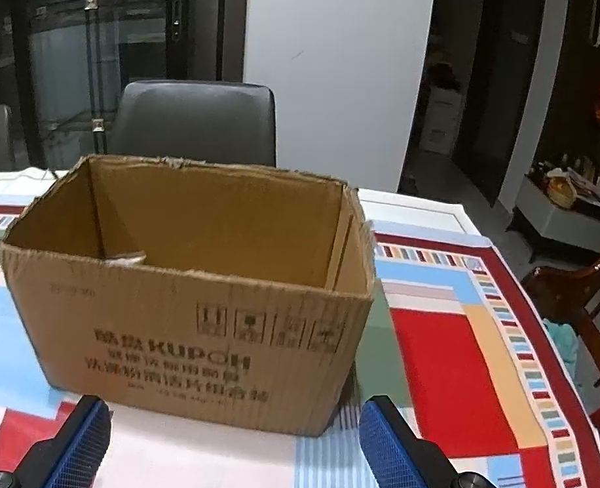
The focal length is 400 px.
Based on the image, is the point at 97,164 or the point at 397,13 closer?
the point at 97,164

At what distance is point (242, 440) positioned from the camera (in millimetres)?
280

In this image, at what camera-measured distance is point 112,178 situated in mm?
330

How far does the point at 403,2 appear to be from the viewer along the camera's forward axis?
1.136m

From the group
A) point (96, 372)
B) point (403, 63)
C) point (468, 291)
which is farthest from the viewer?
point (403, 63)

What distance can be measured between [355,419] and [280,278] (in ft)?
0.485

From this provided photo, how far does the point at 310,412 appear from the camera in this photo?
26.8 cm

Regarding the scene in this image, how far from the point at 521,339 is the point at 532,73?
8.231 feet

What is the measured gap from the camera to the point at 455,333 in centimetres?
42.3

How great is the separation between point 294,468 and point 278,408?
0.170 ft

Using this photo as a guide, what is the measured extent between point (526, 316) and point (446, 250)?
0.158m

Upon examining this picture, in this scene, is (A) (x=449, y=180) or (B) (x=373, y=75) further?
(A) (x=449, y=180)

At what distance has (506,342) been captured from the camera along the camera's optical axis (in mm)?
421

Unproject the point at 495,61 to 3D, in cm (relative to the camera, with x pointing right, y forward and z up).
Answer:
(159.4, 272.4, 145.8)

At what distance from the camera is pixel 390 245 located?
1.845ft

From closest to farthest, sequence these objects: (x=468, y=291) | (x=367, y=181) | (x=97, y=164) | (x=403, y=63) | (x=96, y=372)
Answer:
(x=96, y=372)
(x=97, y=164)
(x=468, y=291)
(x=403, y=63)
(x=367, y=181)

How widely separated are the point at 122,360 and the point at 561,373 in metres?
0.461

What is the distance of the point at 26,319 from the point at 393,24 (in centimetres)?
132.9

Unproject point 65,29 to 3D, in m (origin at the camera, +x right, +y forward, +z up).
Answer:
(-0.855, 1.216, 0.867)

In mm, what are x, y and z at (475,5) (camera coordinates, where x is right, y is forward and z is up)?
(1562, 2787, 2036)

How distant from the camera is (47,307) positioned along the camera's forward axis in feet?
0.732

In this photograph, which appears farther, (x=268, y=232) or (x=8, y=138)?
(x=8, y=138)

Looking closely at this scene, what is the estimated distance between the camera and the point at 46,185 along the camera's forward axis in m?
0.601
